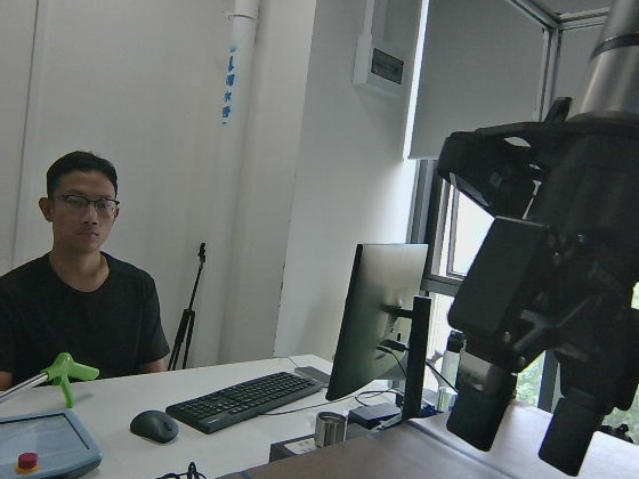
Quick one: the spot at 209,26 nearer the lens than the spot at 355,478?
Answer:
no
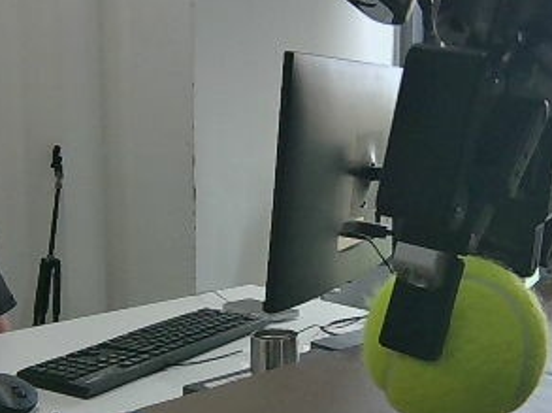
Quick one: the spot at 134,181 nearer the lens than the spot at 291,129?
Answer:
no
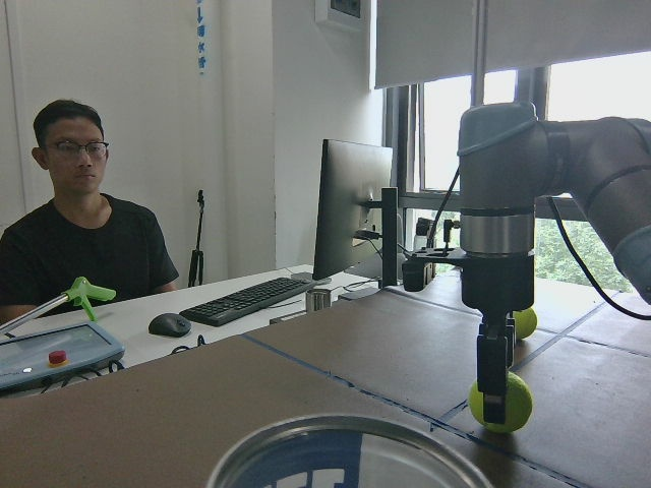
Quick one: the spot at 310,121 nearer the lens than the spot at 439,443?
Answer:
no
